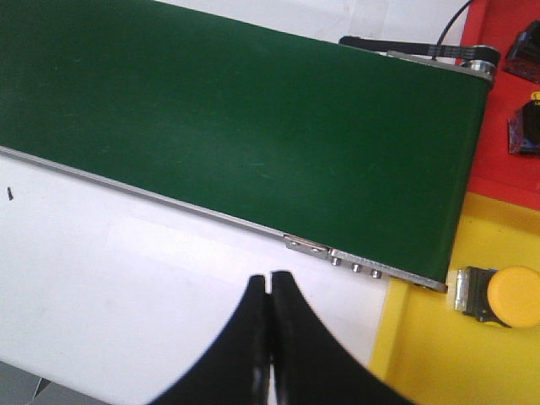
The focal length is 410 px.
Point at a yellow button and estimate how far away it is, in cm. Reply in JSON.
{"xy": [515, 286], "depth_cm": 25.5}
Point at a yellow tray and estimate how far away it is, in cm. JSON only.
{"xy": [440, 356], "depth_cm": 31.7}
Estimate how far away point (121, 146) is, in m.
0.305
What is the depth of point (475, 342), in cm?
31.6
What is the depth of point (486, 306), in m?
0.284
